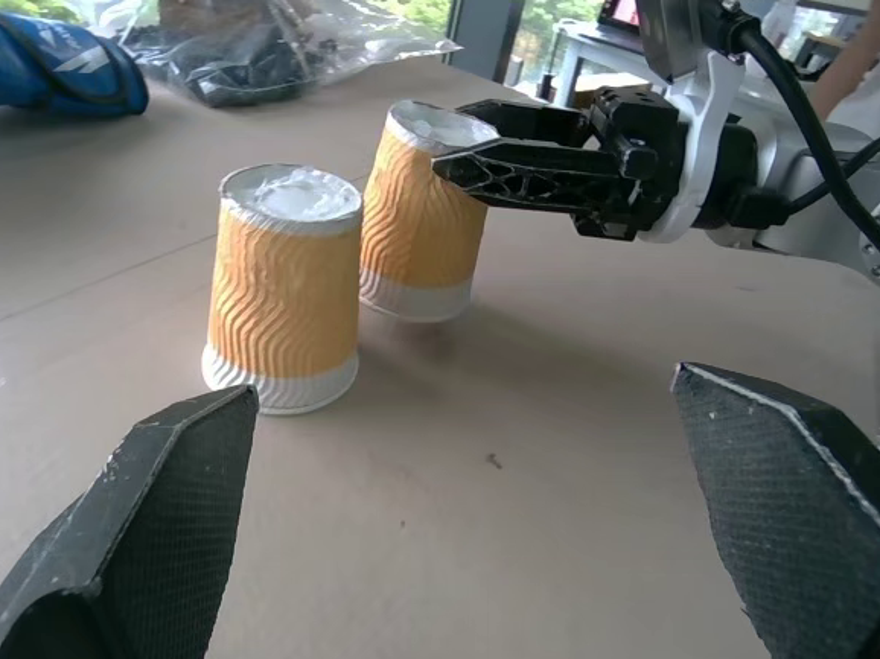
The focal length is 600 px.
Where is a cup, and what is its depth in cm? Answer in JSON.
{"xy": [286, 257], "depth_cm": 21.7}
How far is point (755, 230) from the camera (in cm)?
25.8
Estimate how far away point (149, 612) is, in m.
0.064
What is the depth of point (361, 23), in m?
0.640
